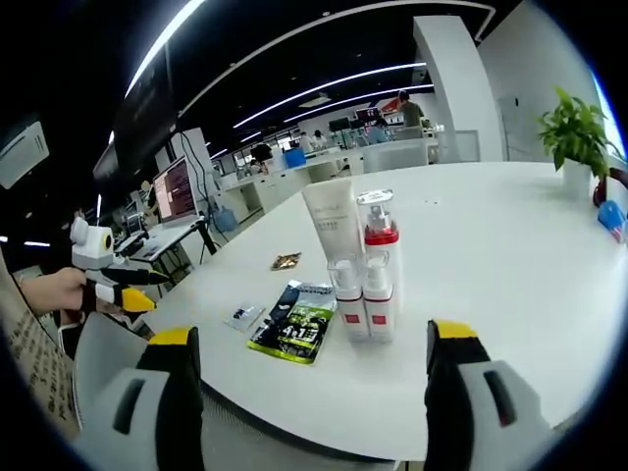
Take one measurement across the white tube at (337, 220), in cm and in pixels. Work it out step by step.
Real size ≈ 4.8 cm
Edge pixels: (315, 225), (356, 216)
Size in pixels = sqrt((356 - 315)^2 + (225 - 216)^2) = 42 px
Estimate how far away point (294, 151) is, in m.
2.823
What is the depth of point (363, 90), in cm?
447.4
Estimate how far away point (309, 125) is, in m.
5.141
